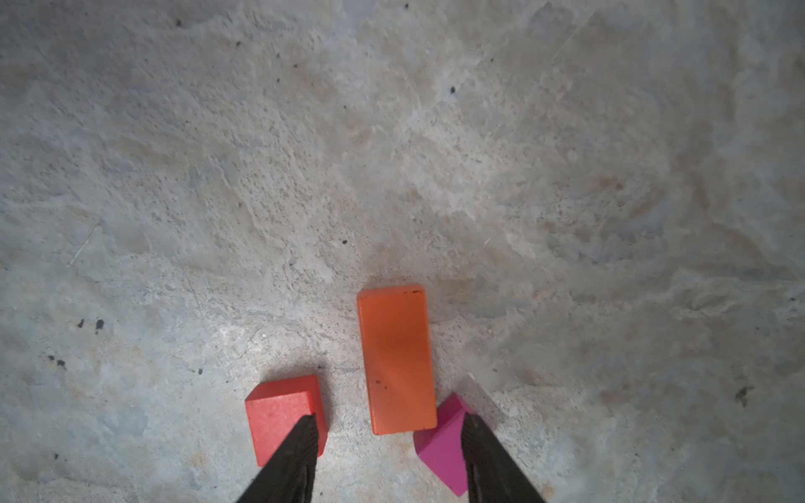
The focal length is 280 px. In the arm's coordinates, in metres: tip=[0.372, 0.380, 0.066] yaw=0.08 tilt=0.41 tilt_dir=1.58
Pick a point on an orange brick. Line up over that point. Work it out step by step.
Orange brick: pixel (398, 359)
Where the gripper would land: (382, 388)
Gap right in the image ≈ 0.007 m
Gap up in the image ≈ 0.012 m
Image right, in the arm's axes = (cos(yaw), sin(yaw)) = (cos(0.08), sin(0.08)) = (0.997, 0.080)
Image up, in the arm's axes = (-sin(yaw), cos(yaw)) = (-0.080, 0.997)
Move = gap right × image right + gap up × image up = 0.007 × (0.997, 0.080) + 0.012 × (-0.080, 0.997) = (0.006, 0.013) m
New position = tip + move = (0.372, 0.380) + (0.006, 0.013) = (0.378, 0.393) m
Distance to move = √(0.006² + 0.013²) = 0.014 m
Already lined up (within 0.02 m)? 0.014 < 0.02, so yes
